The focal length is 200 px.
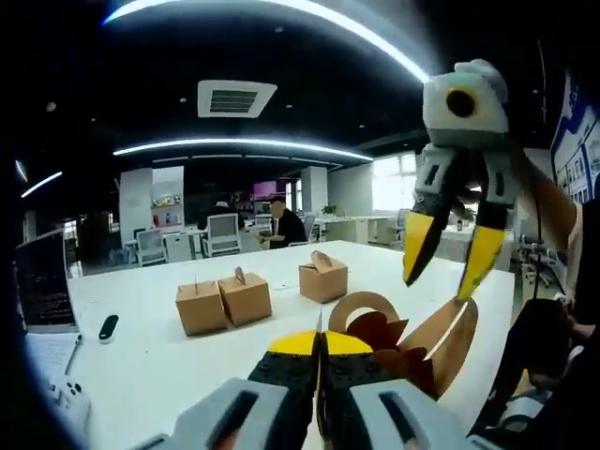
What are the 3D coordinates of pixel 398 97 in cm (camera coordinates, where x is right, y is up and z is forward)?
(119.2, 205.7, 206.6)

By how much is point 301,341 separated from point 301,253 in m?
0.984

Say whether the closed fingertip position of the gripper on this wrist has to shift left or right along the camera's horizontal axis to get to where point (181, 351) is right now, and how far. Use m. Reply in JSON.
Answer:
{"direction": "left", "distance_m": 0.247}

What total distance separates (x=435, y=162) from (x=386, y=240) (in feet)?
16.153

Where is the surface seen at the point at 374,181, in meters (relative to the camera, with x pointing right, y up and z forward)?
(1.743, 1.771, 5.423)

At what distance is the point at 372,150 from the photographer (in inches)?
188.88

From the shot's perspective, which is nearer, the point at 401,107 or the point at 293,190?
the point at 401,107

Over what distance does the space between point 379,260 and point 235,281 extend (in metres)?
0.656

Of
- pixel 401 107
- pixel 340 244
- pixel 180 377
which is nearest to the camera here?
pixel 180 377

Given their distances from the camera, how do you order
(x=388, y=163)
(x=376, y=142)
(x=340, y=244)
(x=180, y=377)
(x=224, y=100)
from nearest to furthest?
(x=180, y=377) < (x=340, y=244) < (x=224, y=100) < (x=376, y=142) < (x=388, y=163)

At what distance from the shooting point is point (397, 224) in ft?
15.255

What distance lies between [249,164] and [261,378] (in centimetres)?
598.4

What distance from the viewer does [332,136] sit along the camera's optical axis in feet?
12.409

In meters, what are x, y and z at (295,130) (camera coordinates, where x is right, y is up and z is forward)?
(-0.365, 2.140, 3.377)

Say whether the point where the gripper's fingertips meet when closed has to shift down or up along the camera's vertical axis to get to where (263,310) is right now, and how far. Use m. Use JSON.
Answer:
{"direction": "down", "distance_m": 0.103}

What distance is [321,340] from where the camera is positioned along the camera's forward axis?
0.355 feet

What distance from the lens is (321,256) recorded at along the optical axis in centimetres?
53.7

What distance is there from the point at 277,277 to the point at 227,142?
4138 millimetres

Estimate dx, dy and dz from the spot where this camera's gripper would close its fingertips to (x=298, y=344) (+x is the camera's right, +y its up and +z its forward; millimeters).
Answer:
(-6, -1, -33)

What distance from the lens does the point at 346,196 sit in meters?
6.116

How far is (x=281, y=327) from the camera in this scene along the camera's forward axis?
1.256 feet

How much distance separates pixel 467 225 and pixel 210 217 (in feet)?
12.088

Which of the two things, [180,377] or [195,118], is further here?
[195,118]

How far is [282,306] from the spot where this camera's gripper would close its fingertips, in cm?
38.1

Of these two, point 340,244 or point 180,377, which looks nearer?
point 180,377

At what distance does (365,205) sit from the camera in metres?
5.713

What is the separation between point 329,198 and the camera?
20.986ft
